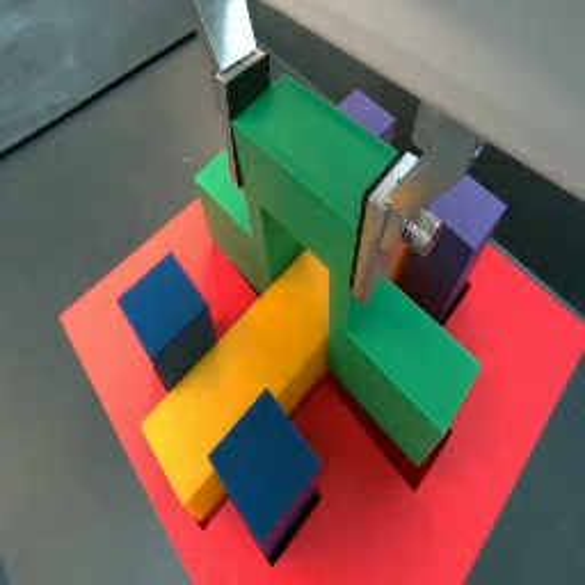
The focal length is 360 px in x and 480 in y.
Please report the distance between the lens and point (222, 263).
About 23.2 centimetres
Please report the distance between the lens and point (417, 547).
About 16.6 centimetres
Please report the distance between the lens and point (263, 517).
About 12.3 centimetres
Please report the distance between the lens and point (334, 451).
About 18.5 centimetres
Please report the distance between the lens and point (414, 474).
About 21.9 centimetres
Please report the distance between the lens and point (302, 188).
About 12.7 centimetres
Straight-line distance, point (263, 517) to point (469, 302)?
About 16.2 centimetres
